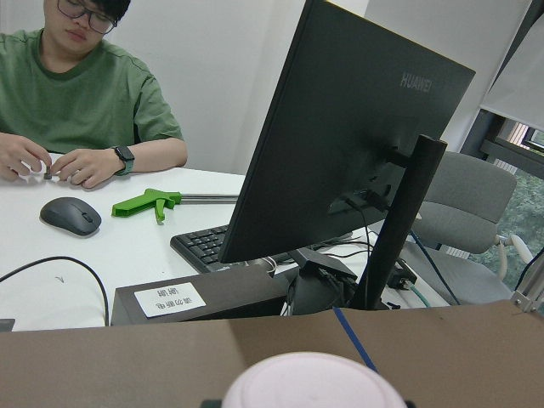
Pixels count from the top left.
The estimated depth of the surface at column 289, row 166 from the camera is 46.3 cm.
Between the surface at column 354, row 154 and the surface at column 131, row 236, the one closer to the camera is the surface at column 354, row 154.
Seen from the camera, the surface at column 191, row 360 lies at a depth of 38.5 cm.
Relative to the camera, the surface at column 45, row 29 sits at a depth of 94.3 cm.
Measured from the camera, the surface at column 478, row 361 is 50.7 cm away.
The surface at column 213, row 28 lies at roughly 210.1 cm from the camera.
